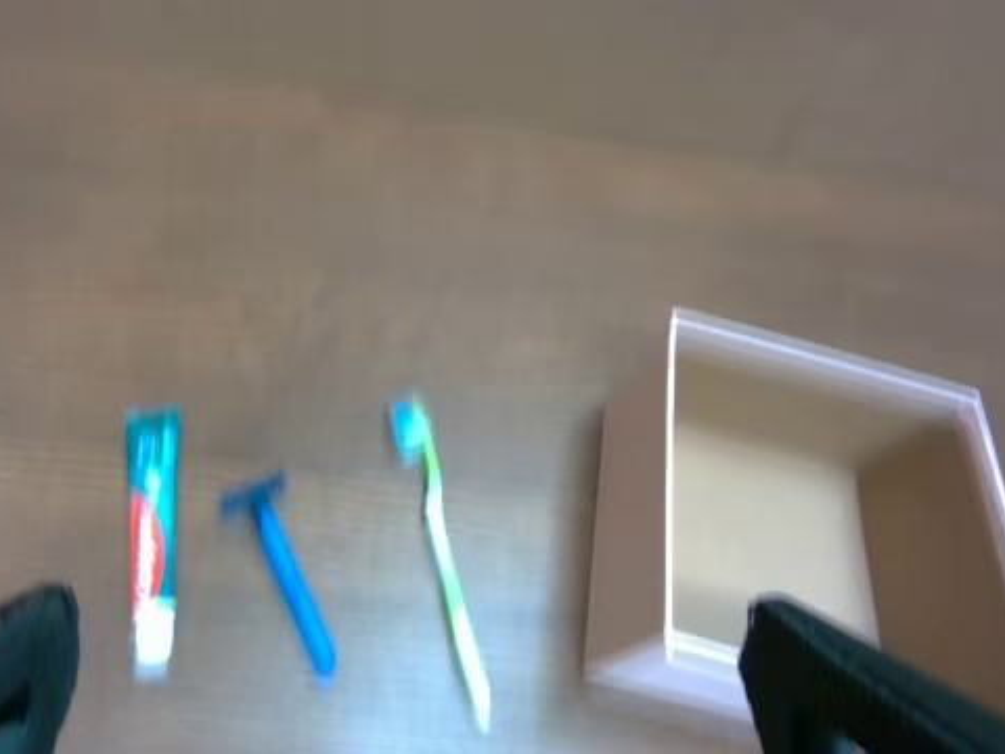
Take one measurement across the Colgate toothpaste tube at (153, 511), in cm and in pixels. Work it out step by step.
Real size: about 15.4 cm
Opposite edges: (153, 409), (153, 677)
Size in the image = 677 - 409 = 268 px
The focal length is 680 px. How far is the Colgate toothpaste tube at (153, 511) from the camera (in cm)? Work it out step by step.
Depth = focal length * real size / size in the image = 680 * 15.4 / 268 = 39.1 cm
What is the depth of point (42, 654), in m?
0.086
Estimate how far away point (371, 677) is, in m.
0.360
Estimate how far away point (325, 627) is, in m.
0.370
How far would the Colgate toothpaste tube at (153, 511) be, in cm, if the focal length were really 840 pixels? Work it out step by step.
Depth = focal length * real size / size in the image = 840 * 15.4 / 268 = 48.3 cm
